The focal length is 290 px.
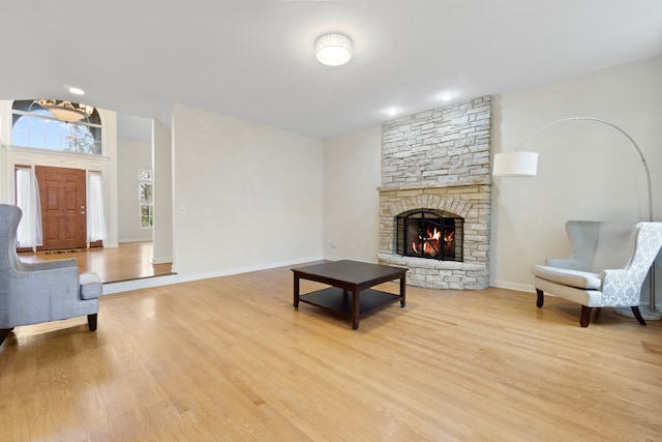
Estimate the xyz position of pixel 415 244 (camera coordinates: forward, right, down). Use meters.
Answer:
(5.25, 1.54, 0.43)

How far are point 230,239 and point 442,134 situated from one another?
13.5 feet

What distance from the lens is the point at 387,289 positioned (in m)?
4.14

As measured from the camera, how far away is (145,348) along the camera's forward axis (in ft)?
7.86

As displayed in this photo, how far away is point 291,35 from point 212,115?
2.72 m

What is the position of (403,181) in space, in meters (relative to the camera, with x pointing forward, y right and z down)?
(5.27, 1.34, -0.72)

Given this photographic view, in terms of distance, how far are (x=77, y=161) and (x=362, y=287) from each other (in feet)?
27.8

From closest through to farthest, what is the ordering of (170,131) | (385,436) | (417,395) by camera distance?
(385,436) → (417,395) → (170,131)

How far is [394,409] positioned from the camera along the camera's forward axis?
1.64 metres

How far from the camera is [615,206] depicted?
11.4ft

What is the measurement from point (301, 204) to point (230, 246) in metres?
1.91

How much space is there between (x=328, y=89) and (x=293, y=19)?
1.50 metres

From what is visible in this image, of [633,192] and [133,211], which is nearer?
[633,192]

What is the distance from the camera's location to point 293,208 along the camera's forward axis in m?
6.30

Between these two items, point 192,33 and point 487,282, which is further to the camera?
point 487,282

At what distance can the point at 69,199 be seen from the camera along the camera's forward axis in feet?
23.9

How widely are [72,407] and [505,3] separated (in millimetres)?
4177

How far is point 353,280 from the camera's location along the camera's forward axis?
2.90 meters

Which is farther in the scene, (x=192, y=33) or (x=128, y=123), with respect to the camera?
(x=128, y=123)

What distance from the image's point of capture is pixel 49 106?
664cm

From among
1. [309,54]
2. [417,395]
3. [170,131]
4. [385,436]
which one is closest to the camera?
[385,436]

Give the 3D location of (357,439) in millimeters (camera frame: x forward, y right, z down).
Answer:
(1418, 130, 1077)

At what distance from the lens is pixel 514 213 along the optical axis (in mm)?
4191
